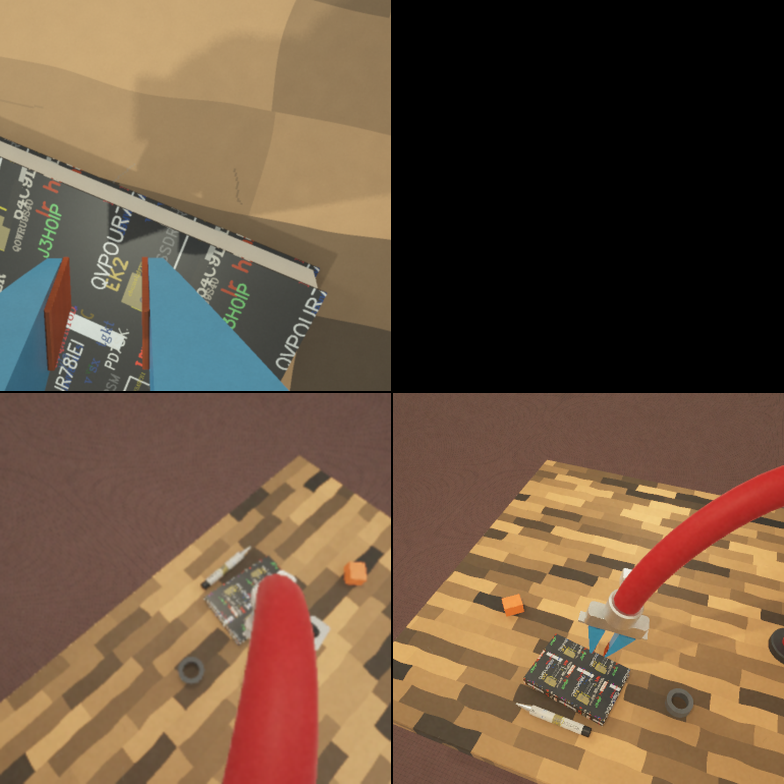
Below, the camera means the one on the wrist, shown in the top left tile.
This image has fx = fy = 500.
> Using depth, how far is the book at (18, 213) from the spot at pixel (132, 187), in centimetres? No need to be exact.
4 centimetres
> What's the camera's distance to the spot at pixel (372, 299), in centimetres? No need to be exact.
19 centimetres
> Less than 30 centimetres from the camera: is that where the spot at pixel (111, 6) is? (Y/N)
Y
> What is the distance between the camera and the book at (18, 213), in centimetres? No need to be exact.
18 centimetres
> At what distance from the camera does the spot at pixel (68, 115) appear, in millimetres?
189 millimetres
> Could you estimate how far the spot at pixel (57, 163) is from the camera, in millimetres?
193 millimetres
